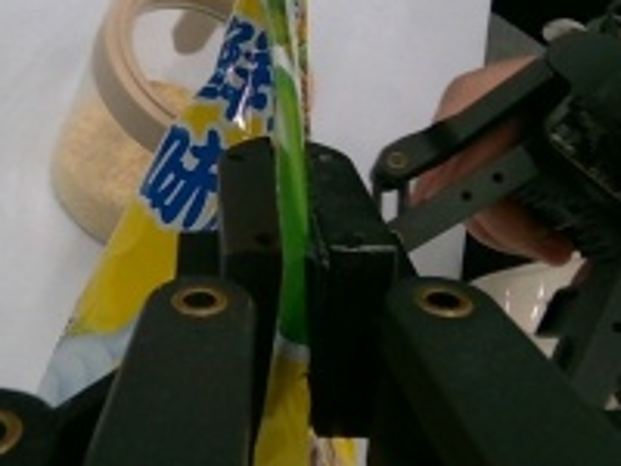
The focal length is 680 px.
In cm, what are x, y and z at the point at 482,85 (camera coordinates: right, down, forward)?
(5.6, -4.9, 23.0)

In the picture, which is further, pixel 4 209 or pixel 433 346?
pixel 4 209

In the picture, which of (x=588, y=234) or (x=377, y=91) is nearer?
(x=588, y=234)

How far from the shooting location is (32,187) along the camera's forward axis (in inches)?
10.75

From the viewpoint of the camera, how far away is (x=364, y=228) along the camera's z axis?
85 mm

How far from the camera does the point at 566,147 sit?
189 mm

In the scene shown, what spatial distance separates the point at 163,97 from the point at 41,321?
0.106 meters

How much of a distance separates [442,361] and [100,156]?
219 mm

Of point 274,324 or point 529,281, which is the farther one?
point 529,281

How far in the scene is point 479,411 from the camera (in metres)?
0.061

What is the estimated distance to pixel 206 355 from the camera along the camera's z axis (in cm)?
6.6

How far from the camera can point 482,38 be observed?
1.606ft

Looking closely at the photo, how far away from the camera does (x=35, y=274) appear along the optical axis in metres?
0.259

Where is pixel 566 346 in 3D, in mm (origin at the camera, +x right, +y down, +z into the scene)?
(67, 30, 194)

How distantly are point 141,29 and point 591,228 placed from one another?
0.167 metres

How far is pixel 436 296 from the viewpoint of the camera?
7.9cm

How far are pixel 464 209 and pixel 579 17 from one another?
1.403 metres

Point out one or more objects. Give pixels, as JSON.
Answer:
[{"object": "pouch", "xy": [268, 125]}, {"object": "open jar", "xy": [119, 125]}]
